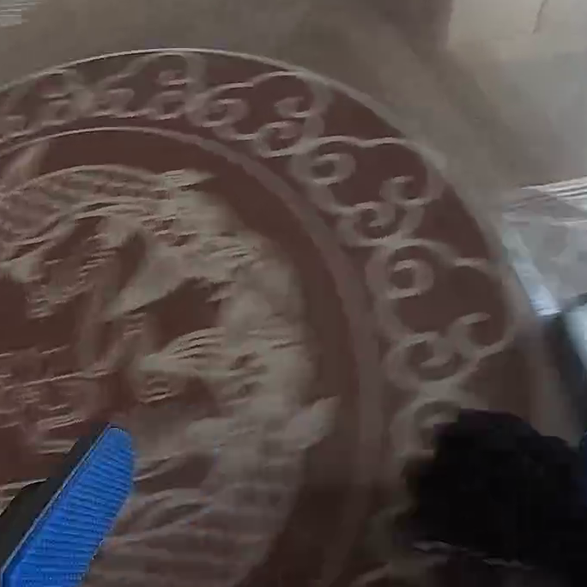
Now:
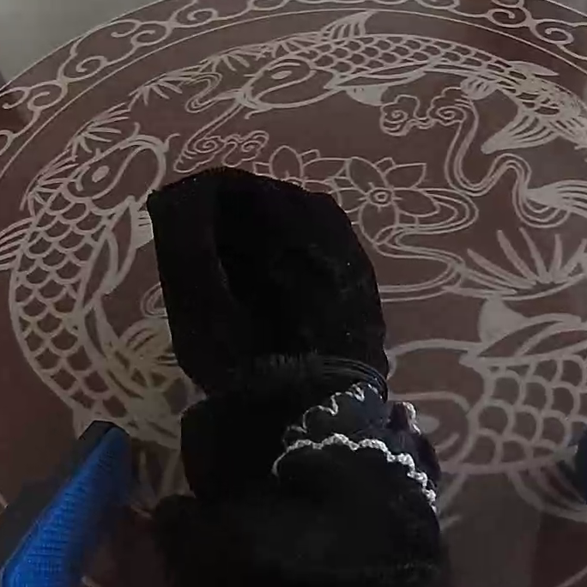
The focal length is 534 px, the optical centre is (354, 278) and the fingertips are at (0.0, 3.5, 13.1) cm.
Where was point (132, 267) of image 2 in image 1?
out of view
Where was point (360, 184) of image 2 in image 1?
[20, 379]
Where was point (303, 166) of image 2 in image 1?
out of view
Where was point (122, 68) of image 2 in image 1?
out of view
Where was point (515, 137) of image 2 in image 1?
[138, 292]
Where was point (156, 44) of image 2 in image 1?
out of view
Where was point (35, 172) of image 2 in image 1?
out of view
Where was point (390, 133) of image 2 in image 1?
[36, 315]
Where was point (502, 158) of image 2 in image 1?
[123, 323]
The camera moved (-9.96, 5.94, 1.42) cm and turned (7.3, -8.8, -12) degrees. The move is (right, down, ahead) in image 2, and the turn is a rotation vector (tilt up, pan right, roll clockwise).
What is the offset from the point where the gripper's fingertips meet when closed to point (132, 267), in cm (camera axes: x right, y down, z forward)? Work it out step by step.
In image 1: out of view, so can't triangulate
Depth ≈ 13.6 cm
Right of the camera ≈ -6.0 cm
Down from the camera ≈ -0.3 cm
Offset = (right, down, depth) - fingertips = (-6.0, -0.3, 13.6) - (0.0, 3.5, 13.1) = (-6.0, -3.8, 0.5) cm
Between the fingers? no
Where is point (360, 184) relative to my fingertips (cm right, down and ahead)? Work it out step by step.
In image 1: (20, 379)
Lens distortion: too large to triangulate
Depth ≈ 15.1 cm
Right of the camera = (x - centre x) * depth / focal length = (360 - 354) * 15.1 / 534 = 0.2 cm
Down from the camera = (y - centre y) * depth / focal length = (184 - 278) * 15.1 / 534 = -2.7 cm
Offset = (right, down, depth) - fingertips = (0.2, -2.7, 15.1) - (0.0, 3.5, 13.1) = (0.2, -6.2, 2.0) cm
Between the fingers? no
